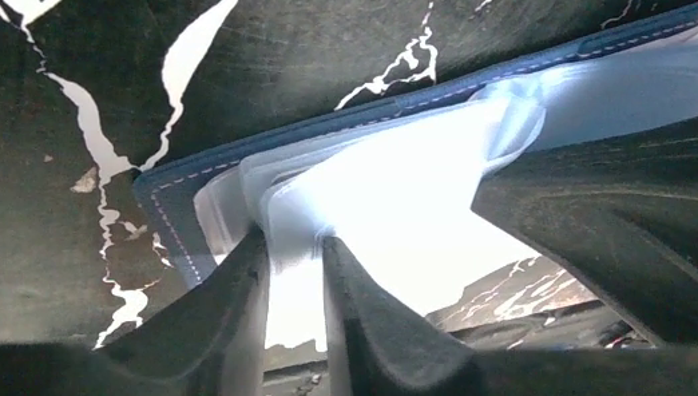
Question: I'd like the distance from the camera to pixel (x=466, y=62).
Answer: Depth: 125mm.

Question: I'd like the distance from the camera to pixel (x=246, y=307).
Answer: Depth: 96mm.

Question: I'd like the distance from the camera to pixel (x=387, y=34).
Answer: Depth: 109mm.

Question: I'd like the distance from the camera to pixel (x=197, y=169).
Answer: Depth: 117mm.

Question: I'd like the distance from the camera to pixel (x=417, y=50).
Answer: Depth: 116mm.

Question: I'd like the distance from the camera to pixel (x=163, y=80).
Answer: Depth: 97mm.

